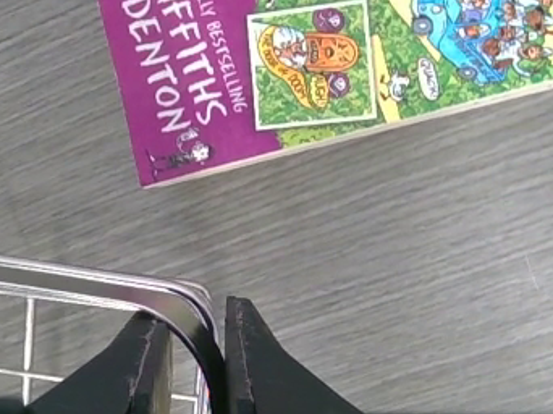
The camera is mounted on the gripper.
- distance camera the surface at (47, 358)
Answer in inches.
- 9.7 inches
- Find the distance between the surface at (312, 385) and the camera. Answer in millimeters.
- 89 millimeters
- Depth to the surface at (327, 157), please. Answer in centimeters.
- 23.7 centimeters
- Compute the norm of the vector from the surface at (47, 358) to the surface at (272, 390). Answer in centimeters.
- 18.9 centimeters
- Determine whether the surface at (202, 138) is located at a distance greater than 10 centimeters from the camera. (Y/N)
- Y
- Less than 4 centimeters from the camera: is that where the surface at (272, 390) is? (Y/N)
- N
